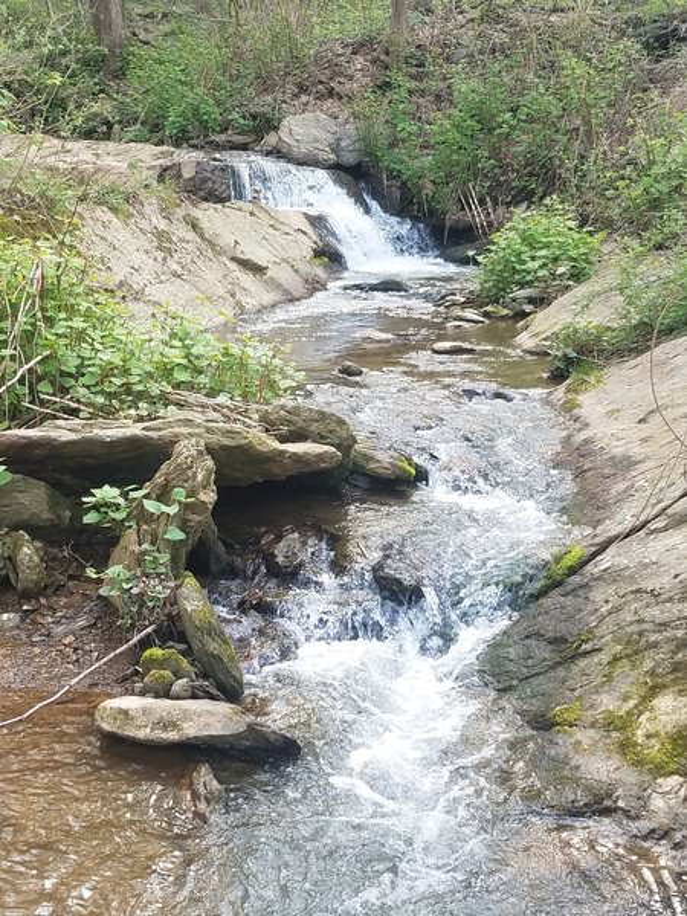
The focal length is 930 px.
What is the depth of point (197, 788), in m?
3.662
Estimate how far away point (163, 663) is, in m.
4.262
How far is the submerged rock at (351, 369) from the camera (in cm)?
926.6
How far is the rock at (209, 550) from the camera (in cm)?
536.7
